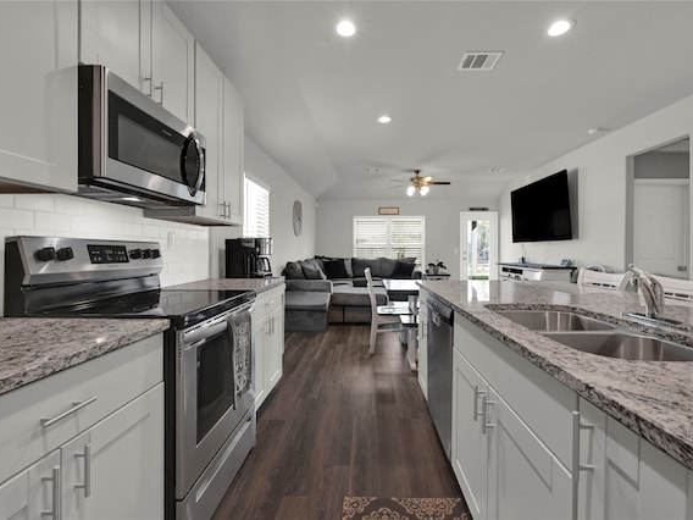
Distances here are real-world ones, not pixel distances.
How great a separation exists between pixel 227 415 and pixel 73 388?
944mm

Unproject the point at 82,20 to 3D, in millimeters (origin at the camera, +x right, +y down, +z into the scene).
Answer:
(-942, -859, 1319)

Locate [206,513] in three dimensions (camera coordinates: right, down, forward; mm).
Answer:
(-573, 1046, 1496)

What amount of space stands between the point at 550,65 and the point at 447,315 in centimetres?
245

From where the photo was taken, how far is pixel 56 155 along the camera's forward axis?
4.01 feet

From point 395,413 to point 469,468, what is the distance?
110cm

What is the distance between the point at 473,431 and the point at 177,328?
1.22 metres

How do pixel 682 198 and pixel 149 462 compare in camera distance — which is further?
pixel 682 198

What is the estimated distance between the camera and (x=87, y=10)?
4.41 feet

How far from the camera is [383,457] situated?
78.8 inches

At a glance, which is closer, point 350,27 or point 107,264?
point 107,264

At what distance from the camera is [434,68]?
9.70 feet

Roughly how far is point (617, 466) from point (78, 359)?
3.88ft

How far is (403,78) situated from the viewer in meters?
3.15

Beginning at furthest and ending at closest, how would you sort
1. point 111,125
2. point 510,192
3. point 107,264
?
1. point 510,192
2. point 107,264
3. point 111,125

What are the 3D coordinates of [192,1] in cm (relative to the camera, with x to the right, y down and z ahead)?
(-84, -142, 200)

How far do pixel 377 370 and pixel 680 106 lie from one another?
416 centimetres

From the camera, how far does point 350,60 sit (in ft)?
9.29

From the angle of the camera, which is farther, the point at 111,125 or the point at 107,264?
the point at 107,264

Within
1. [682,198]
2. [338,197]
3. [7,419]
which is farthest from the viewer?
[338,197]

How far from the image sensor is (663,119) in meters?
3.77

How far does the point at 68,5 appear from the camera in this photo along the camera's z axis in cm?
127

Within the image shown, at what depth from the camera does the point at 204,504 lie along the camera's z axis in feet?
4.85
